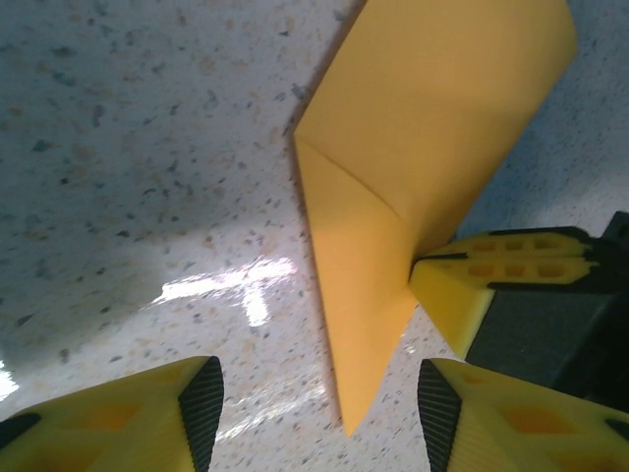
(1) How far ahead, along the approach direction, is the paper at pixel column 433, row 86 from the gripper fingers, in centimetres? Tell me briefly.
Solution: 8.7 centimetres.
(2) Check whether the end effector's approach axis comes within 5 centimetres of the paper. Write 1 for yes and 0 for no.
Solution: 0
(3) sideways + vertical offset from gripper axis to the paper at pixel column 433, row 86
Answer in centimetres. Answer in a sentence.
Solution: Move 4.2 centimetres right and 5.8 centimetres up.
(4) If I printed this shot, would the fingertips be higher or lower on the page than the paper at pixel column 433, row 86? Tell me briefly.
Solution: The fingertips are lower in the shot.
